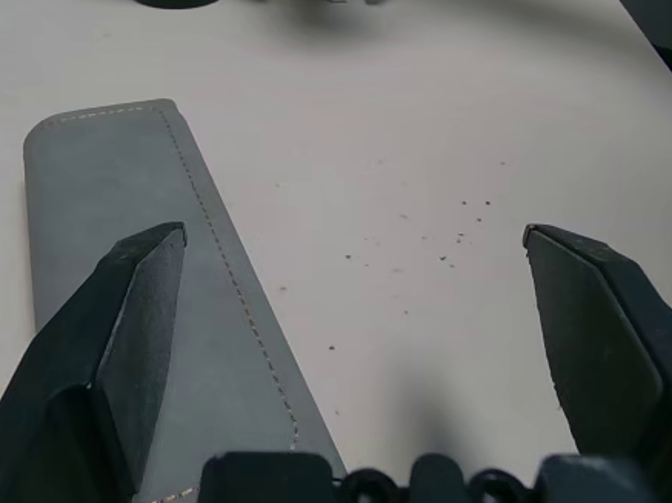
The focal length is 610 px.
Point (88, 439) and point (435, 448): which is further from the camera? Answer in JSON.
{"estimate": "point (435, 448)"}
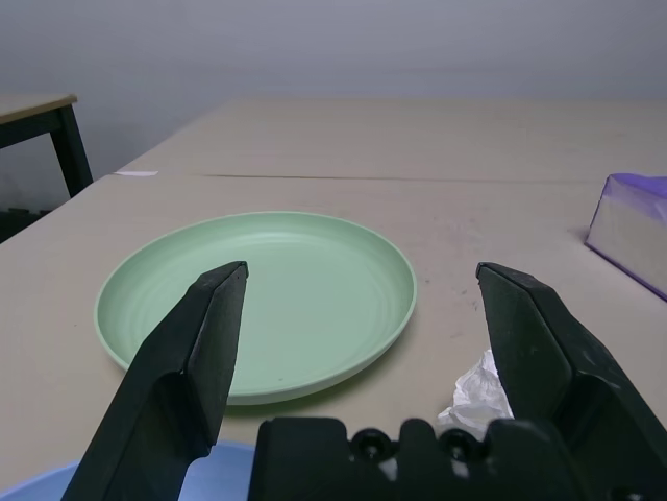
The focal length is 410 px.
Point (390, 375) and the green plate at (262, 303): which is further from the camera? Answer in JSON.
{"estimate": "green plate at (262, 303)"}
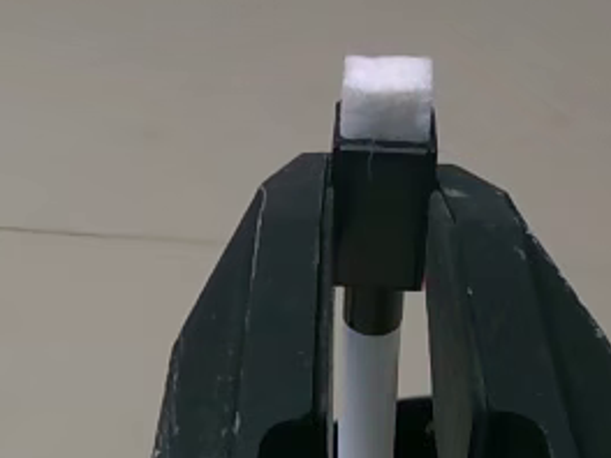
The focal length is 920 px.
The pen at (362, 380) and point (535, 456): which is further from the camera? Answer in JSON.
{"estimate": "pen at (362, 380)"}
